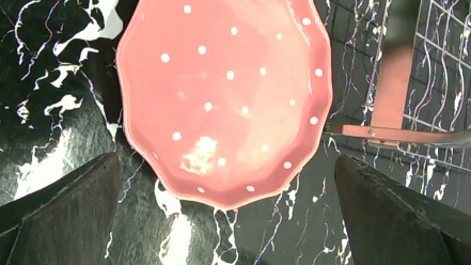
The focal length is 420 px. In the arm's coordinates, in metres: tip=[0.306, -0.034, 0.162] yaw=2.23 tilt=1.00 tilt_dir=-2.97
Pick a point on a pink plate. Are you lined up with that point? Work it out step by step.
Pink plate: at (225, 51)
Where the gripper would land, going straight down: (92, 129)
Gap right in the picture ≈ 0.098 m
Gap up in the picture ≈ 0.057 m
Picture right, in the arm's axes = (cos(yaw), sin(yaw)) = (cos(2.23), sin(2.23)) = (-0.612, 0.790)
Picture up, in the arm's axes = (-sin(yaw), cos(yaw)) = (-0.790, -0.612)
Move = gap right · picture right + gap up · picture up = 0.098 · (-0.612, 0.790) + 0.057 · (-0.790, -0.612) = (-0.105, 0.043) m
Target = tip + move = (0.306, -0.034) + (-0.105, 0.043) = (0.201, 0.009) m
Distance to move = √((-0.105)² + 0.043²) = 0.113 m
Lined up (within 0.02 m)? 0.113 ≥ 0.02, so no
